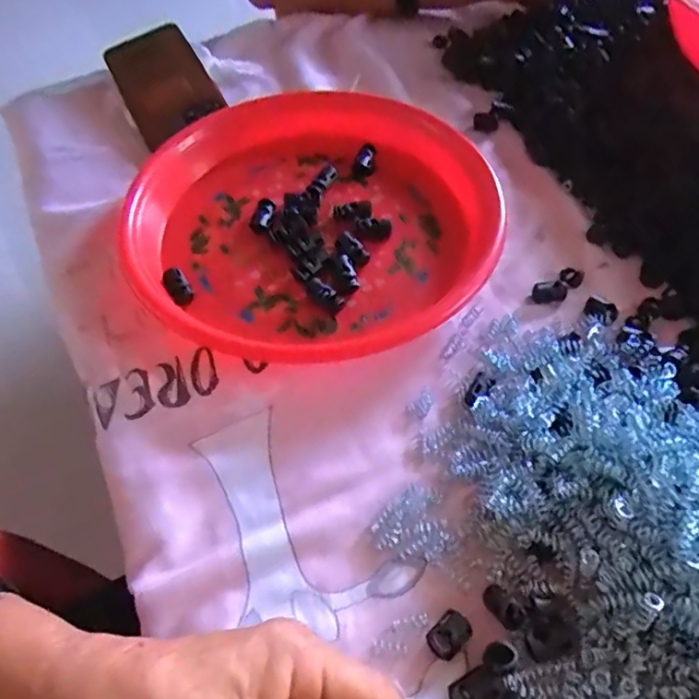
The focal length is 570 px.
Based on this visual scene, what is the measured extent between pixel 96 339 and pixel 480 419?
0.229 metres

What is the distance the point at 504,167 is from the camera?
0.435 metres

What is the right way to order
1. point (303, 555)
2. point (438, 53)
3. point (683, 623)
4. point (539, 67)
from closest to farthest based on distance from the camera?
1. point (683, 623)
2. point (303, 555)
3. point (539, 67)
4. point (438, 53)

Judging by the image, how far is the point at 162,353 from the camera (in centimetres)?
33.5

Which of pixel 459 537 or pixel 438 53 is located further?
pixel 438 53

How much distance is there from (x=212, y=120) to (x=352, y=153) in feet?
0.336

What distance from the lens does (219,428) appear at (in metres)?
0.315

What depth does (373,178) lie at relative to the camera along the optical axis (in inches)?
16.28

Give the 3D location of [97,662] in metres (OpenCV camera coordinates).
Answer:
(-0.087, 0.108, 0.196)

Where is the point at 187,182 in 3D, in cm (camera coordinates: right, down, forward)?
(-11.6, -12.0, 40.7)

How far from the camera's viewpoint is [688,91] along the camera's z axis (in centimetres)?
40.3

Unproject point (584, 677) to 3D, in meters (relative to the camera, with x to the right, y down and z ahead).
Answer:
(0.098, 0.137, 0.238)

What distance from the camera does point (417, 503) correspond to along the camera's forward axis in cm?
28.9

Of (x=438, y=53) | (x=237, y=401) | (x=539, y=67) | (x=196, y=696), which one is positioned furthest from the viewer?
(x=438, y=53)

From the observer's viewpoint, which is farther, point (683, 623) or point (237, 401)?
point (237, 401)

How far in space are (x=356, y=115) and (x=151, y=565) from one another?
1.069 ft

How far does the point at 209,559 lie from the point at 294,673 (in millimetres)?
89

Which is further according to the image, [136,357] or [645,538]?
[136,357]

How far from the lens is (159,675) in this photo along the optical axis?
0.190m

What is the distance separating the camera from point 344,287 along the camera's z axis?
35.9 centimetres

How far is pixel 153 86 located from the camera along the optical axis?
0.434 m

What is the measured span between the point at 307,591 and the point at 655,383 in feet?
0.671

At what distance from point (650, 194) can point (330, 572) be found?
1.045 feet
